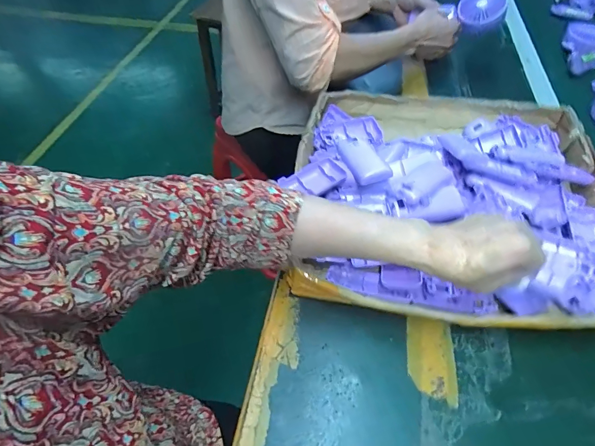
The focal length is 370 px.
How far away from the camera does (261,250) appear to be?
0.350 metres

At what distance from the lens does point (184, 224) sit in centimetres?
29.6

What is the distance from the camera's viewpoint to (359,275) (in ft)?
1.464

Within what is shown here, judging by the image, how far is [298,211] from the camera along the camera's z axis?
332 mm

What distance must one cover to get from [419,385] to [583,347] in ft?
0.619

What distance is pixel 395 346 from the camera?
0.411 meters

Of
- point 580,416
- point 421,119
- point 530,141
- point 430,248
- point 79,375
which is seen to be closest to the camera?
point 79,375

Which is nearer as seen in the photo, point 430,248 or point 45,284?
point 45,284

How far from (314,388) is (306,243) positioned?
0.523 feet

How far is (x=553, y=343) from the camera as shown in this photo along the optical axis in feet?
1.323

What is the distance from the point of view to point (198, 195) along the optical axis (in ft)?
1.041

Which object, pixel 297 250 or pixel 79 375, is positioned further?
pixel 297 250

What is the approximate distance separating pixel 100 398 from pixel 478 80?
37.77 inches

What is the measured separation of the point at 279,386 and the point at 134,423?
5.91 inches

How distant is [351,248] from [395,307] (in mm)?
107

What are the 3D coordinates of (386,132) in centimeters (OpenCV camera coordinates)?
(15.9, -16.2, 66.3)

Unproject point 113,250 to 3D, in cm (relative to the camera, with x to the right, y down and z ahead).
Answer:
(-11.6, 1.7, 23.9)

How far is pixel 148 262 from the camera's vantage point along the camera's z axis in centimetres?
26.9

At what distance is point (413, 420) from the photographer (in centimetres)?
36.2

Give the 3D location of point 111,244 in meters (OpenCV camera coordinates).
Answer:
(-0.116, 0.013, 0.237)

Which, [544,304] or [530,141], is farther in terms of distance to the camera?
[530,141]

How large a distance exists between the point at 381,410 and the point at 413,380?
0.046m

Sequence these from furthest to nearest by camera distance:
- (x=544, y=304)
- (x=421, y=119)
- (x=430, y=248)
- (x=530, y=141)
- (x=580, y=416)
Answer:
(x=421, y=119) → (x=530, y=141) → (x=544, y=304) → (x=580, y=416) → (x=430, y=248)
